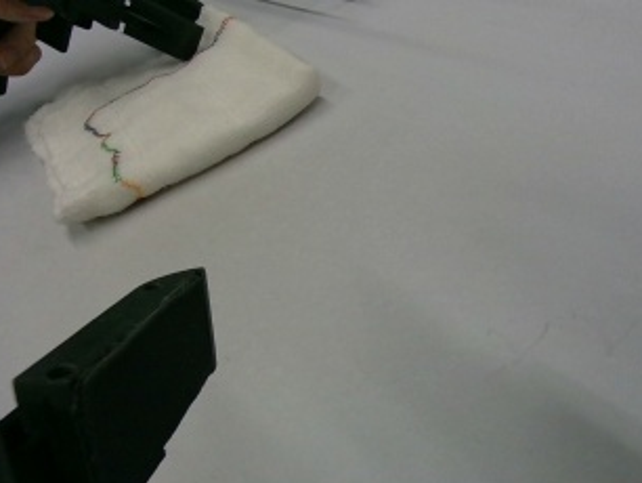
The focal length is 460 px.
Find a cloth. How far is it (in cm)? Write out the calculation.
Position in the image: (133, 131)
Opposite edges: (50, 184), (278, 46)
Span in the image = √((278 - 50)² + (184 - 46)²) = 267 px
Physical span ≈ 13.8 cm
Depth = focal length × physical span / span in the image = 460 × 13.8 / 267 = 23.8 cm
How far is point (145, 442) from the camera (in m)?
0.069
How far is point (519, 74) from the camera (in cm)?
22.4
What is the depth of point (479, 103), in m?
0.216
